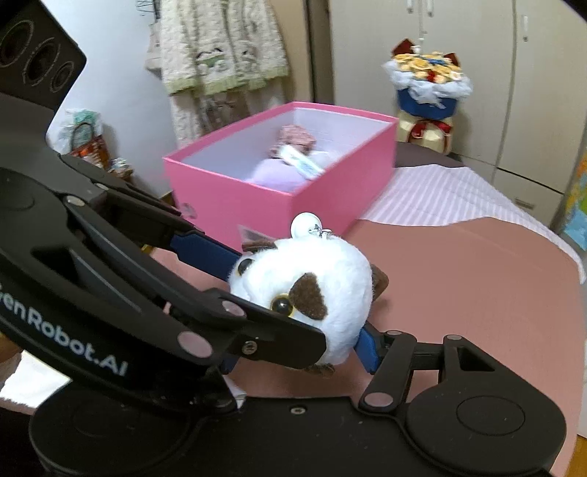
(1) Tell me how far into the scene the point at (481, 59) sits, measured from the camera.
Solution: 57.9 centimeters from the camera.
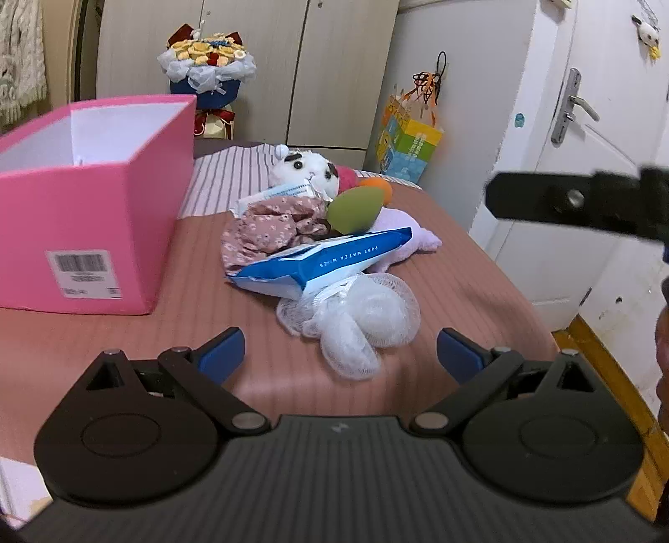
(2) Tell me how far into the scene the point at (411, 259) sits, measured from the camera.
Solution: 31.5 centimeters from the camera.
